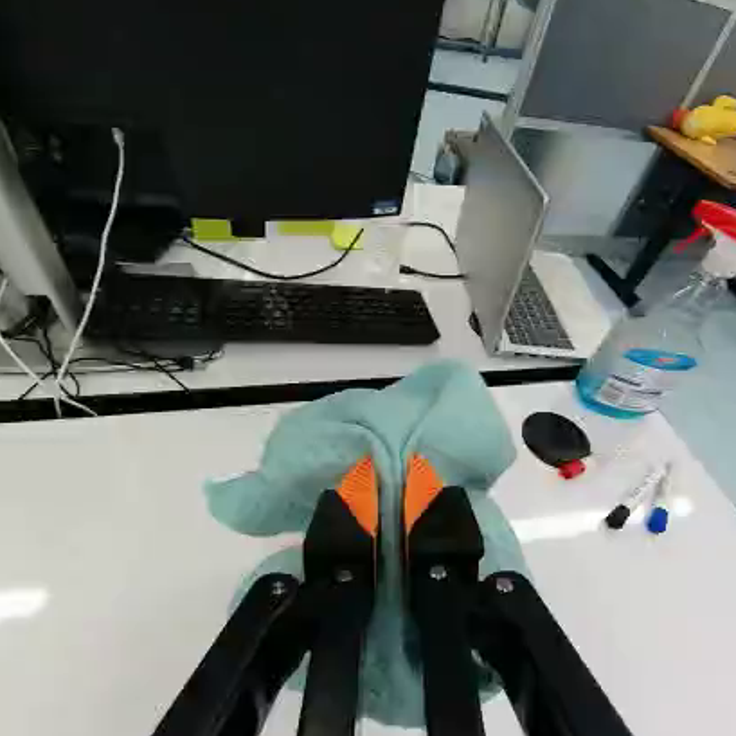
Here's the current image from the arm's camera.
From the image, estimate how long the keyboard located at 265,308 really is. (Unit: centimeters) 42.6
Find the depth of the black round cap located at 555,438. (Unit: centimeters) 54.0
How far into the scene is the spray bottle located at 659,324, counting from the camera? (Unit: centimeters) 48.7
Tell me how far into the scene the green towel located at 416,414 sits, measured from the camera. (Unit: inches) 7.3
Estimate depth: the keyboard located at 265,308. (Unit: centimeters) 57.4
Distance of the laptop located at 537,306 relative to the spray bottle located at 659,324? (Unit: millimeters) 224
